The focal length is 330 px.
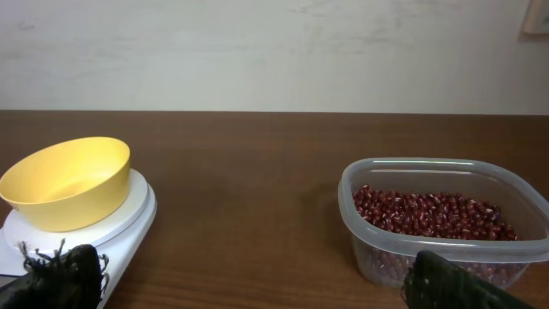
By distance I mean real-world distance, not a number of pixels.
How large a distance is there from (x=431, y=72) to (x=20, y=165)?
61.3 cm

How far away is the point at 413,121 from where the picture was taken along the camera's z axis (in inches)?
22.95

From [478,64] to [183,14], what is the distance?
1.688ft

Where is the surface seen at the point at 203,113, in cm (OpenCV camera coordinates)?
(-14.2, -8.2, 63.9)

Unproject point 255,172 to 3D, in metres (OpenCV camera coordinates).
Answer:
(-0.027, 0.025, 0.453)

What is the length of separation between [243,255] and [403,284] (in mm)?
146

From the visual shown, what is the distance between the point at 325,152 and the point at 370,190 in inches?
6.88

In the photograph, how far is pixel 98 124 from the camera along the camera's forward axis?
1.998 feet

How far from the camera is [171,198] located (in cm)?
40.6

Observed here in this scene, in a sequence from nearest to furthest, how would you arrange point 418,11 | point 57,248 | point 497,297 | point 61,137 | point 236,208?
point 497,297 → point 57,248 → point 236,208 → point 418,11 → point 61,137

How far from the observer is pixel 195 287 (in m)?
0.293

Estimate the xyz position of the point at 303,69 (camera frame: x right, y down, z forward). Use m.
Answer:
(0.052, -0.155, 0.589)

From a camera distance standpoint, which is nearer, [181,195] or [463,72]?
[181,195]

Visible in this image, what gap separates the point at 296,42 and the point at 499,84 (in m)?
0.360

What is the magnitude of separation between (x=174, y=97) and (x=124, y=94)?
0.107 m

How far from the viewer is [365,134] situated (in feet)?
1.789

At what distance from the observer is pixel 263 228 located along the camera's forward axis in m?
0.357

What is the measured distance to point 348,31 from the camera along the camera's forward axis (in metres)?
0.550

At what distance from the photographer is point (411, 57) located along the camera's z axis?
56.4 cm

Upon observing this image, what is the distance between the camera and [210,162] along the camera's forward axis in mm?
479

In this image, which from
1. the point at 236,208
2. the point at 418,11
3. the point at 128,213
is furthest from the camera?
the point at 418,11

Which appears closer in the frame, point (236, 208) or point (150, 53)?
point (236, 208)

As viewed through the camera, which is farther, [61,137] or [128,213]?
[61,137]
